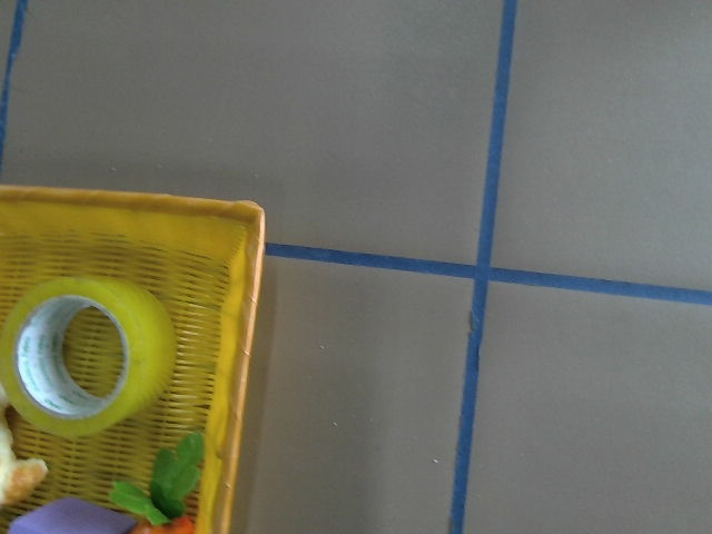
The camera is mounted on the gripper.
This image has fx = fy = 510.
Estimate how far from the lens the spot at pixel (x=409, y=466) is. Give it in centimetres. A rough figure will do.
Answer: 38
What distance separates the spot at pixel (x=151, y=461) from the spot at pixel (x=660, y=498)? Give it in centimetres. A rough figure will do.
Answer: 37
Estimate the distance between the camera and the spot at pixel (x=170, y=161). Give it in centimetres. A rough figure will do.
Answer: 41
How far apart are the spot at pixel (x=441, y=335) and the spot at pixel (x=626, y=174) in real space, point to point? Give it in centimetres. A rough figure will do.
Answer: 18
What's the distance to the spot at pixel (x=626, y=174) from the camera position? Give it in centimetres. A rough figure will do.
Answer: 38
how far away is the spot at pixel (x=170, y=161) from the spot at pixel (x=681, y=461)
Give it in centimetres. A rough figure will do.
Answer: 44
